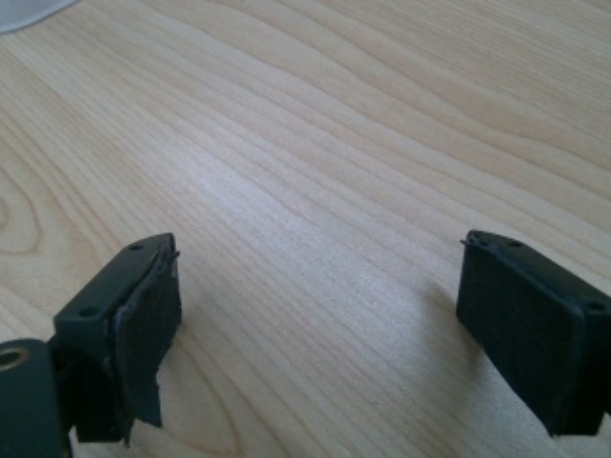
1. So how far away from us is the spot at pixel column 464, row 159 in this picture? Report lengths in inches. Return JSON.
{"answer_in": 5.3}
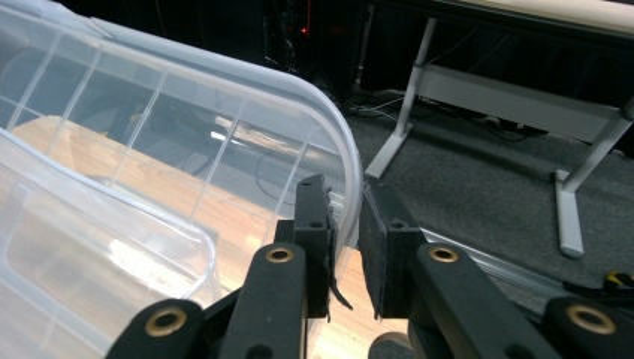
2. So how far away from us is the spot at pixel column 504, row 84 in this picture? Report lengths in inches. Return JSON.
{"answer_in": 50.3}
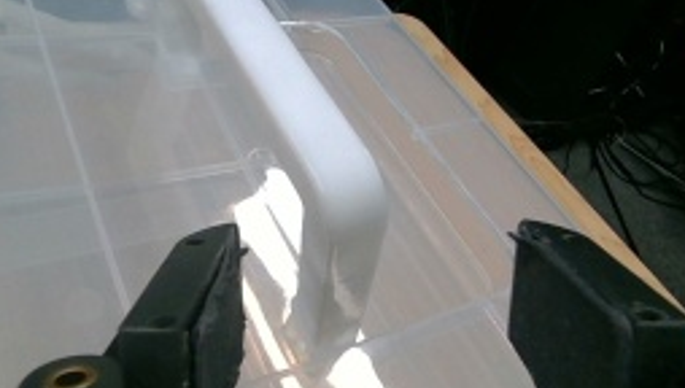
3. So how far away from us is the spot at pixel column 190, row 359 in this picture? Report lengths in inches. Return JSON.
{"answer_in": 2.7}
